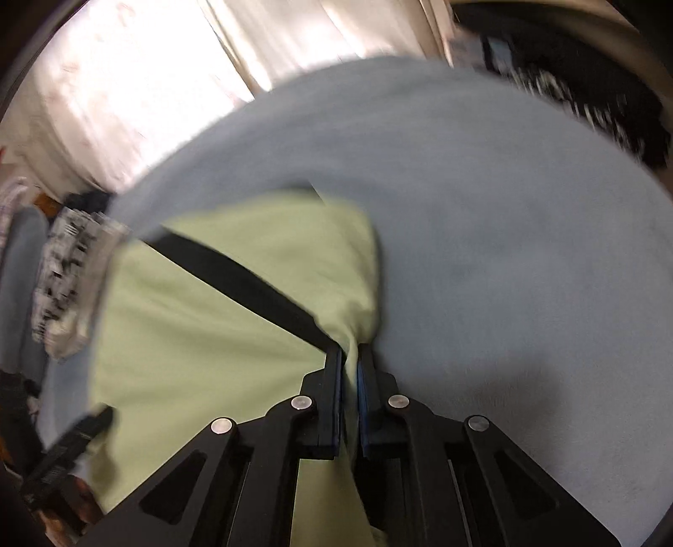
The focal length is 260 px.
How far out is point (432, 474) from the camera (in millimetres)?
48

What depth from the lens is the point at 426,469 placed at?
0.162ft
